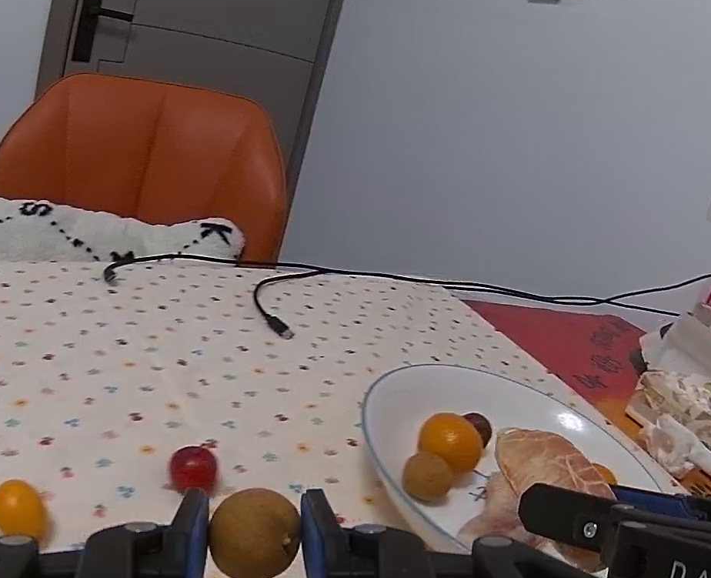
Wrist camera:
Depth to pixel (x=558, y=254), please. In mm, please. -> 1129
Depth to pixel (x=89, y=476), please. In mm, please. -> 241
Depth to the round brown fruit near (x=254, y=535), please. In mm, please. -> 128
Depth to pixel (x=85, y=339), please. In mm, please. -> 358
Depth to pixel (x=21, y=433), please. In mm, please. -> 250
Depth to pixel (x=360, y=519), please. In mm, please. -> 275
